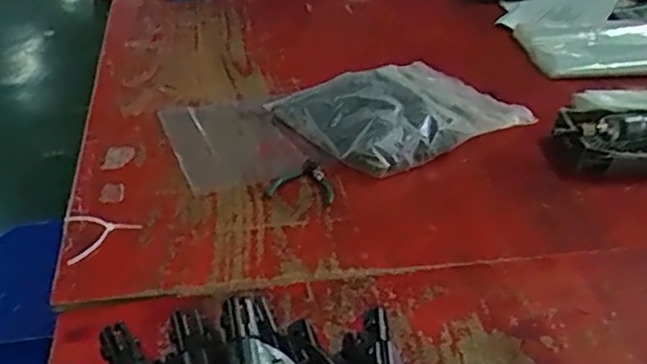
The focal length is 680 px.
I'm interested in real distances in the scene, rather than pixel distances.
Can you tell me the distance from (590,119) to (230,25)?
2.601 ft

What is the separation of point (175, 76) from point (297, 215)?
0.520m

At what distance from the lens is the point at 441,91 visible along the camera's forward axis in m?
1.199

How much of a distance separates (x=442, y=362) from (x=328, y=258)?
0.691 ft

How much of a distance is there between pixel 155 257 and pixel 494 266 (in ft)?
1.429

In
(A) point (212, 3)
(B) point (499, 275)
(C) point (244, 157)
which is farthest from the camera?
(A) point (212, 3)

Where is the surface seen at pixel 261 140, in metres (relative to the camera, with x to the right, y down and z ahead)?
(-0.102, -0.068, 1.128)

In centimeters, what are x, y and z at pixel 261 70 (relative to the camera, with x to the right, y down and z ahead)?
(-12.0, -21.8, 133.0)

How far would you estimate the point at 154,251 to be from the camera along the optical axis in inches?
35.12

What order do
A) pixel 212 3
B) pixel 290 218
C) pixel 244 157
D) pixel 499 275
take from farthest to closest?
pixel 212 3 → pixel 244 157 → pixel 290 218 → pixel 499 275

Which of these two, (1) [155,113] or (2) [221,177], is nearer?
(2) [221,177]

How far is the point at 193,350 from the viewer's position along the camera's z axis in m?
0.589

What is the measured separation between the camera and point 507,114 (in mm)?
1164

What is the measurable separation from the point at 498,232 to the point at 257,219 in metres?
0.326

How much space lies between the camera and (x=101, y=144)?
1090 mm

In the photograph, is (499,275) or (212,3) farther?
(212,3)

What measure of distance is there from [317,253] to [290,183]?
14.6 cm

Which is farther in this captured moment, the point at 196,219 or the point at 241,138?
the point at 241,138

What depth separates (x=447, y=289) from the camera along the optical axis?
2.743ft

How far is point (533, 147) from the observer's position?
112.2 cm

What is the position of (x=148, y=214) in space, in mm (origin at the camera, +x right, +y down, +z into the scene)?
(-242, 45, 945)

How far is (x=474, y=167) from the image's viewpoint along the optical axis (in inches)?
42.17

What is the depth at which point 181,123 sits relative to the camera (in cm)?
116.7
